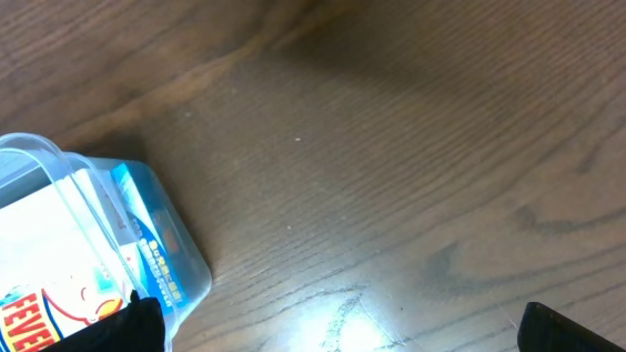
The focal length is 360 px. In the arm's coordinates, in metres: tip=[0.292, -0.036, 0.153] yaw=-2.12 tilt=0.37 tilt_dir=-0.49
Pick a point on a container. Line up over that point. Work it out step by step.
Container: at (101, 231)
Going straight down, the gripper lands at: (347, 232)
Error right in the picture ≈ -0.135 m
Error up in the picture ≈ 0.009 m
Picture right, in the arm's axes = (cos(yaw), sin(yaw)) = (cos(-2.12), sin(-2.12)) = (-0.522, -0.853)
Picture up, in the arm's axes = (-sin(yaw), cos(yaw)) = (0.853, -0.522)
Move = error right * picture right + error up * picture up = -0.135 * (-0.522, -0.853) + 0.009 * (0.853, -0.522) = (0.078, 0.110) m
New position = tip + move = (0.292, -0.036) + (0.078, 0.110) = (0.370, 0.074) m
Distance to move = sqrt(0.078^2 + 0.110^2) = 0.135 m
Lined up to begin with (within 0.02 m)? 0.135 >= 0.02, so no
